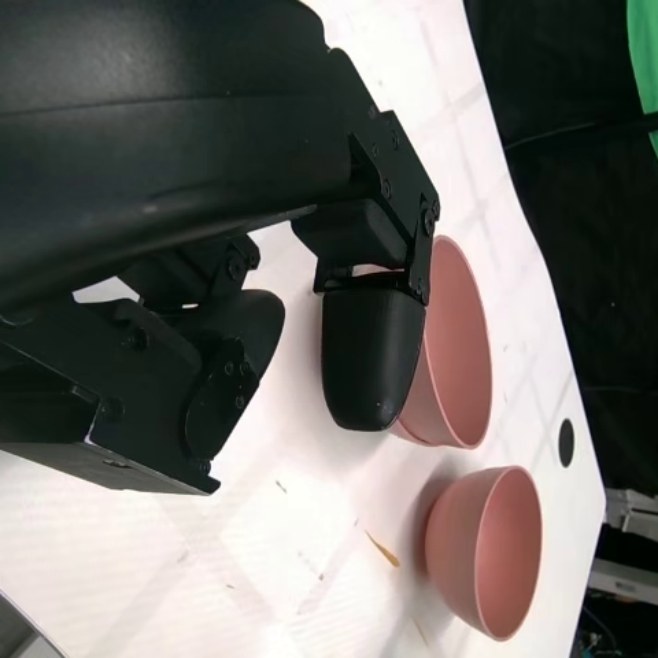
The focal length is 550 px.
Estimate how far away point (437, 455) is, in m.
0.42
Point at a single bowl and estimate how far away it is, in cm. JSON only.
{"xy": [491, 550], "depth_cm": 43.7}
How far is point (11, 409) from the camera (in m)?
0.08
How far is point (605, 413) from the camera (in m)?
1.02
